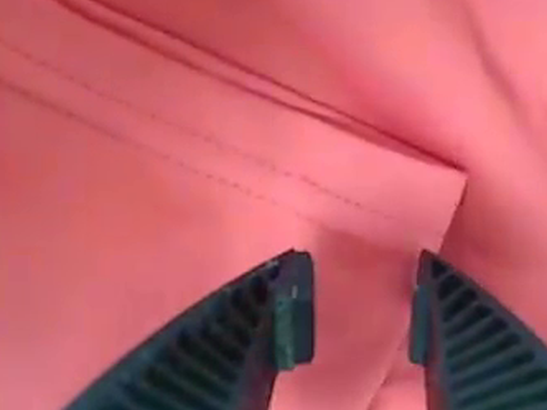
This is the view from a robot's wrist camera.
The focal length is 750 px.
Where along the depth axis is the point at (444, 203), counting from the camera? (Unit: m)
0.148 metres
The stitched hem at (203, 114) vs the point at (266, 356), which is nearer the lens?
the point at (266, 356)
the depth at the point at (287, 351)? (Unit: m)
0.123 metres
